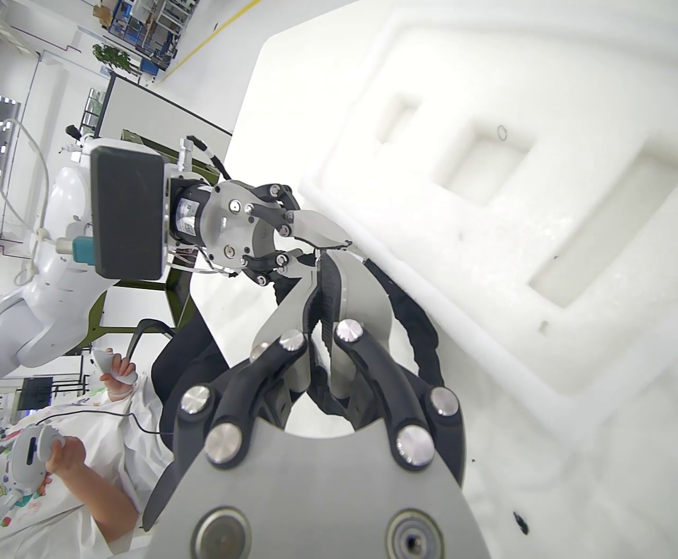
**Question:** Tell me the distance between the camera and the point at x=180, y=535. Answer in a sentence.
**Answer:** The point at x=180, y=535 is at a depth of 4.3cm.

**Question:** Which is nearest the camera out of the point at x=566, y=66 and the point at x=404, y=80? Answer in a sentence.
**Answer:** Looking at the point at x=566, y=66 and the point at x=404, y=80, what sits nearer the lens is the point at x=566, y=66.

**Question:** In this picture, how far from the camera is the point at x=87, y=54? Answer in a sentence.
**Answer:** The point at x=87, y=54 has a depth from the camera of 413.9cm.

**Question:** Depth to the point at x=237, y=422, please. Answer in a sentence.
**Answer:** The range from the camera to the point at x=237, y=422 is 6.1cm.

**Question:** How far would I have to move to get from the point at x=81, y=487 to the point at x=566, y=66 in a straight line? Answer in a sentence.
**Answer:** The estimated distance from the point at x=566, y=66 to the point at x=81, y=487 is 97.9cm.

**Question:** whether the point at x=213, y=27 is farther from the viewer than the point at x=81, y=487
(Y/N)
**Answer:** Y

